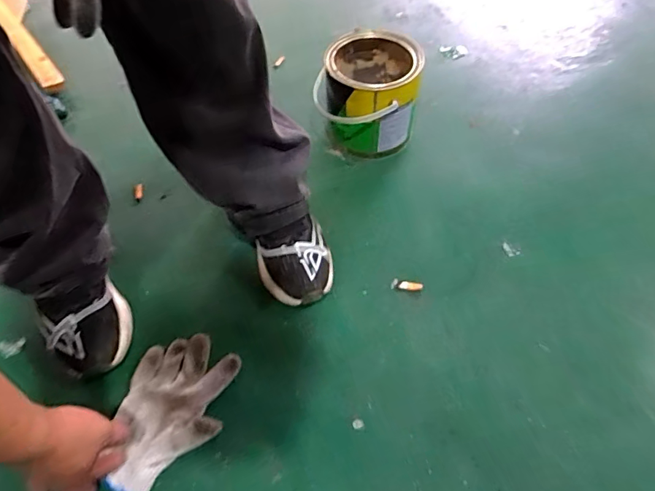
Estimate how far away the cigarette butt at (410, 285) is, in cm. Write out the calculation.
Edges: (398, 284), (423, 288)
Actual span ≈ 3.8 cm
Span in pixels = √((423 - 398)² + (288 - 284)²) = 25 px
Focal length ≈ 460 px
Depth = focal length × actual span / span in pixels = 460 × 3.8 / 25 = 69.9 cm
